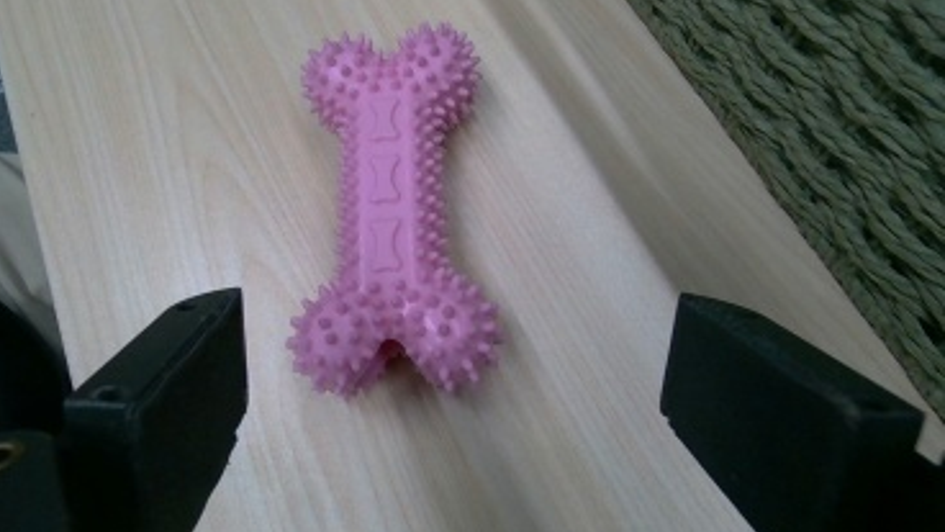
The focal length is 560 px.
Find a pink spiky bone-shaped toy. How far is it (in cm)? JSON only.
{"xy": [399, 304], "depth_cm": 14.7}
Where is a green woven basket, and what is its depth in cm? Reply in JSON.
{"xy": [807, 50], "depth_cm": 14.2}
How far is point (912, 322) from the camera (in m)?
0.142
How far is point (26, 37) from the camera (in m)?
0.239
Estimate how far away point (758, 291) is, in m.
0.163
